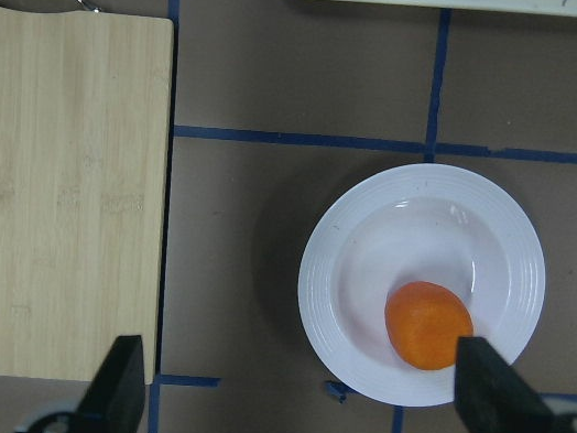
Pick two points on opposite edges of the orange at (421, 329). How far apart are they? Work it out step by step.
True size ≈ 7.2 cm
Edges: (403, 359), (446, 289)
Size in the image = √((446 − 403)² + (359 − 289)²) = 82 px
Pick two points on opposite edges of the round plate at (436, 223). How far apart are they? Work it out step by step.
True size ≈ 22.1 cm
Edges: (315, 348), (526, 215)
Size in the image = √((526 − 315)² + (348 − 215)²) = 249 px
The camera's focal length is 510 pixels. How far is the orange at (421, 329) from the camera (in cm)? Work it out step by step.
Depth = focal length × true size / size in the image = 510 × 7.2 / 82 = 44.8 cm
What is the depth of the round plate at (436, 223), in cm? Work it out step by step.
Depth = focal length × true size / size in the image = 510 × 22.1 / 249 = 45.3 cm
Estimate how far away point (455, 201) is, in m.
0.453
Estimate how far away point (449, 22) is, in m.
0.459
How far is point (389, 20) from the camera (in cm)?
45.7
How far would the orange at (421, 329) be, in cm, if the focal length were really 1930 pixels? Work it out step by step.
Depth = focal length × true size / size in the image = 1930 × 7.2 / 82 = 169.5 cm
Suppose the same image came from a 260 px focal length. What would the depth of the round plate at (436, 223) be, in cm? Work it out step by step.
Depth = focal length × true size / size in the image = 260 × 22.1 / 249 = 23.1 cm
